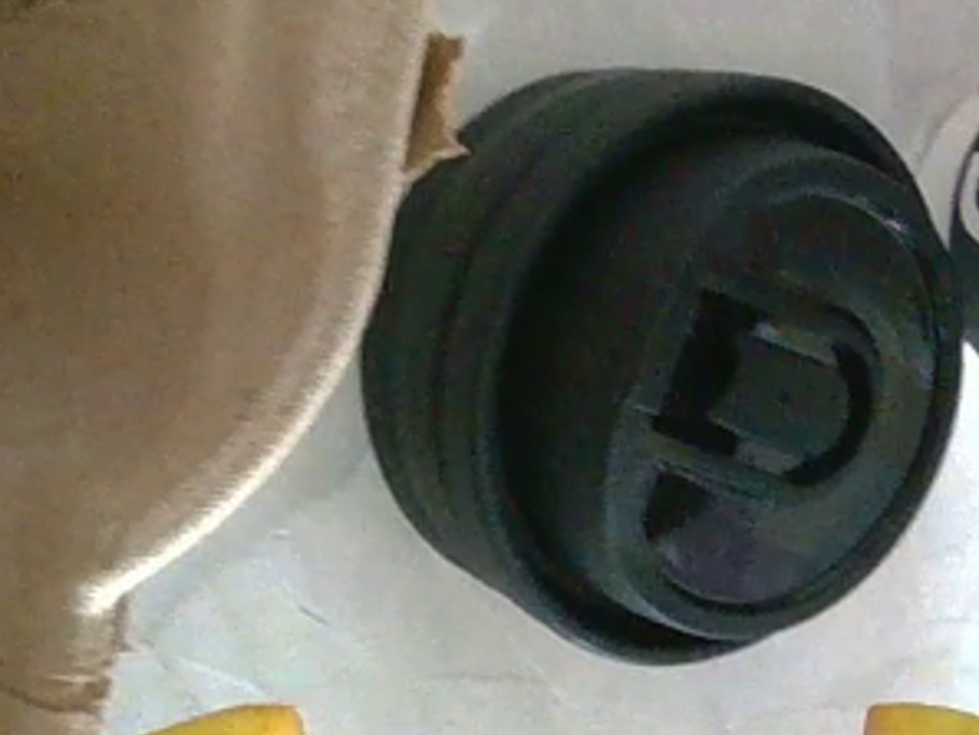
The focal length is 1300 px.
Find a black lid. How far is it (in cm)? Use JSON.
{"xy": [667, 351], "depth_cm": 16.6}
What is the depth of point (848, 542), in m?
0.197
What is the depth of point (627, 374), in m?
0.164
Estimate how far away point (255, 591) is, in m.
0.192
